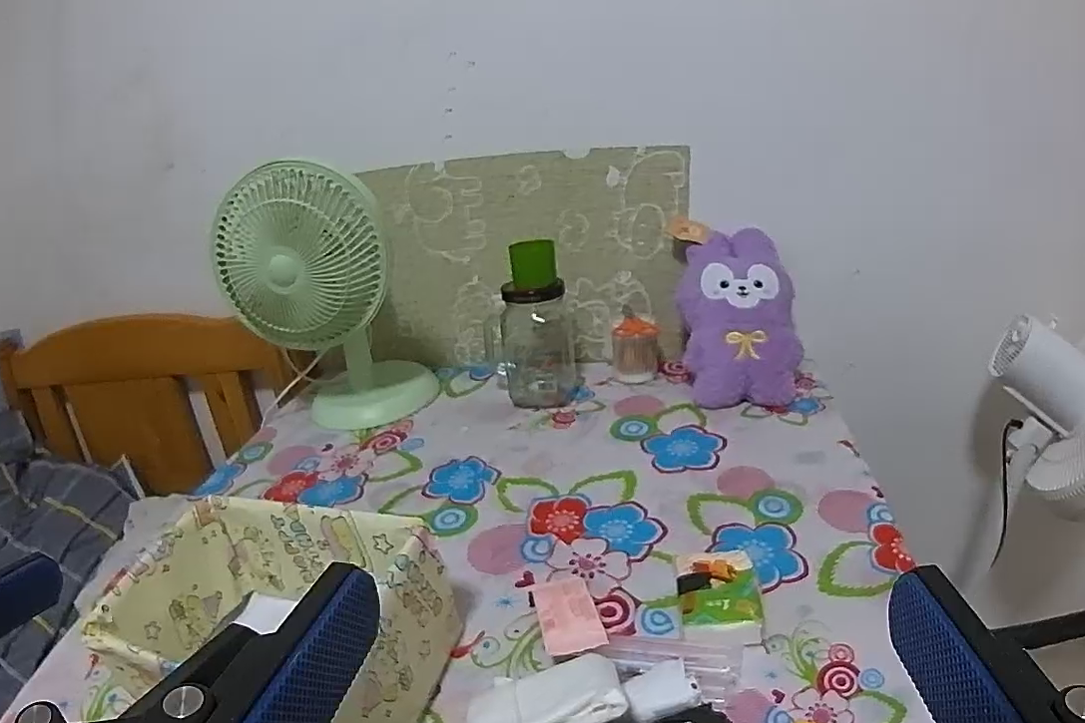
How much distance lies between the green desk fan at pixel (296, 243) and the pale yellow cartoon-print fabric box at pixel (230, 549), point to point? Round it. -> 31 cm.
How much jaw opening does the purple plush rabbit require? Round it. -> 12 cm.
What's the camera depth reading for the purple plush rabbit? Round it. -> 68 cm.
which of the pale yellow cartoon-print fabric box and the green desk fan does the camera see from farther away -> The green desk fan.
